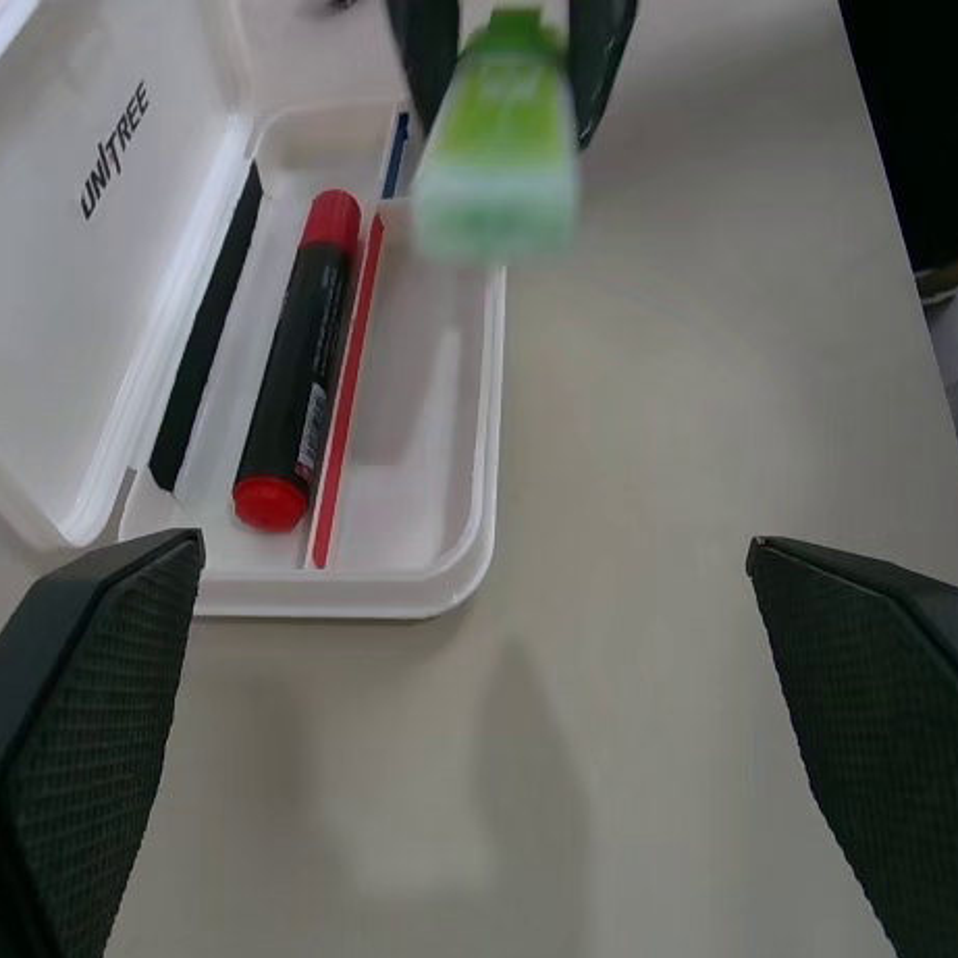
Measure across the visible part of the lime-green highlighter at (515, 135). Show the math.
Physical size ≈ 2.3 cm
Edge pixels: (431, 135), (574, 135)
Size in the image = 574 - 431 = 143 px
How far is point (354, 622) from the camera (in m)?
0.19
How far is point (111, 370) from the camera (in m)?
0.20
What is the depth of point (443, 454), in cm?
21.0
